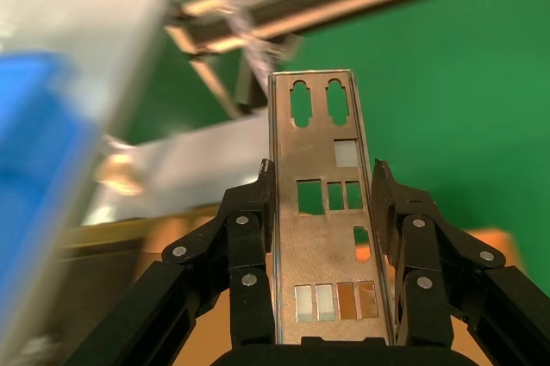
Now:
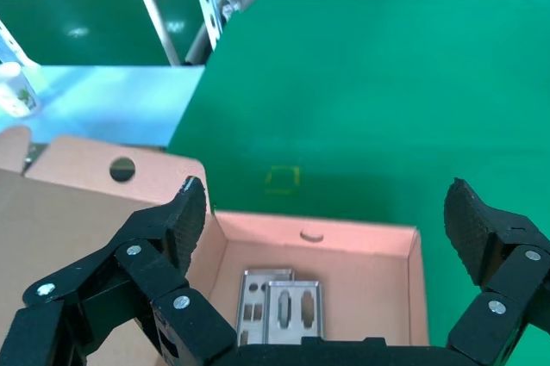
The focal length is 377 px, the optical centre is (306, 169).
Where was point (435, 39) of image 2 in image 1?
[472, 42]
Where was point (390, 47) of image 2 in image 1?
[432, 61]
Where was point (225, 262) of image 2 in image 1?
hidden
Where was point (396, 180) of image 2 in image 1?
[473, 186]
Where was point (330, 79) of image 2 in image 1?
[388, 106]
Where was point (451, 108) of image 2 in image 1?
[504, 106]
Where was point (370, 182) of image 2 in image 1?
[451, 193]
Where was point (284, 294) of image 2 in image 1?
hidden
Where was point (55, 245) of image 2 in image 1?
hidden
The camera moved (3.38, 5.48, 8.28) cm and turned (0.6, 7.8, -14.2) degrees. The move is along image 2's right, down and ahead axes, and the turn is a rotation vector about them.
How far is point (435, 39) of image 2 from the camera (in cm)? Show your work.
In image 1: (472, 42)
Lens distortion: small
Corrected for the turn = (472, 42) rotated by (-0.6, -7.8, 14.2) degrees = (438, 89)
Parallax in y = 89 - 39 = 50 px
Pixels from centre = 89 - 169 = -80 px
Depth = (focal length · move down - pixels from centre · move ahead) / parallax = (377 · 5.48 - (-80) · 8.28) / 50 = (2065.96 - (-662.4)) / 50 = 2728.36 / 50 = 54.6 cm
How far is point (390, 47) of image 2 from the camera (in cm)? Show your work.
In image 1: (432, 61)
Lens distortion: small
Corrected for the turn = (432, 61) rotated by (-0.6, -7.8, 14.2) degrees = (398, 96)
Parallax in y = 96 - 47 = 49 px
Pixels from centre = 96 - 169 = -73 px
Depth = (focal length · move down - pixels from centre · move ahead) / parallax = (377 · 5.48 - (-73) · 8.28) / 49 = (2065.96 - (-604.44)) / 49 = 2670.4 / 49 = 54.5 cm
